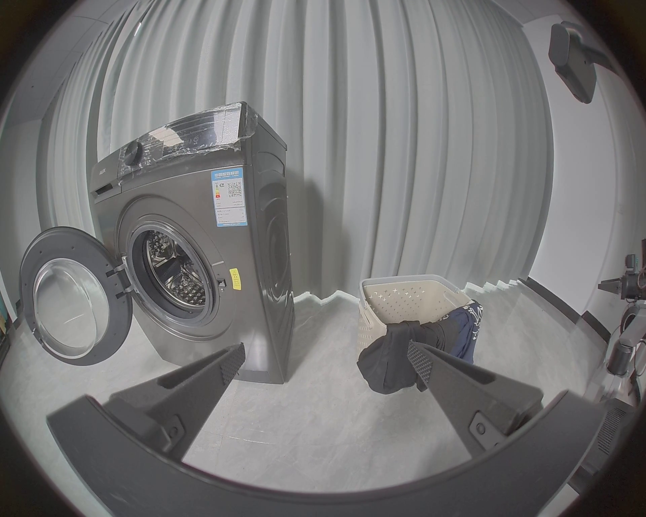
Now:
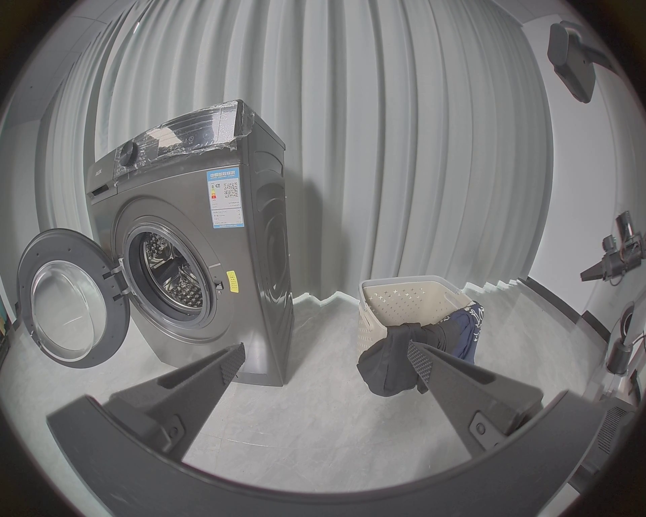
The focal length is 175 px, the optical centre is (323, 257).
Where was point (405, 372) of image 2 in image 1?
[405, 370]
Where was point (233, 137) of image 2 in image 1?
[237, 138]
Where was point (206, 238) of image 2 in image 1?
[209, 236]
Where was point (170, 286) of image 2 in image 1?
[172, 284]
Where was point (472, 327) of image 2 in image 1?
[471, 326]
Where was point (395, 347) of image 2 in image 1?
[394, 345]
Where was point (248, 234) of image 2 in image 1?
[251, 233]
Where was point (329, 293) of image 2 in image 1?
[330, 291]
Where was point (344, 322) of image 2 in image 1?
[344, 321]
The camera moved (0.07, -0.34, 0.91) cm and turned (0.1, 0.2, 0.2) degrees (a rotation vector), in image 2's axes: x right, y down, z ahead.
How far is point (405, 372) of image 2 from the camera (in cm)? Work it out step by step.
Same point in image 1: (405, 370)
Lens distortion: too large to triangulate
Estimated depth ≈ 39.6 cm
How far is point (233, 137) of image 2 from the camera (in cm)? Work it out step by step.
Same point in image 1: (237, 138)
Lens distortion: too large to triangulate
Estimated depth ≈ 23.7 cm
